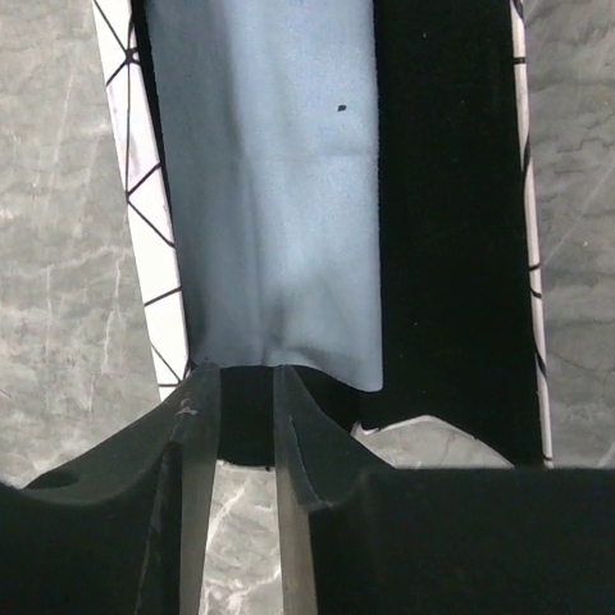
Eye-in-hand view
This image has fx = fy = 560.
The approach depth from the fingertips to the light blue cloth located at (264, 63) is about 6.3 centimeters.
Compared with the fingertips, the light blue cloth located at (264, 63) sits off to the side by 0.5 centimeters right.
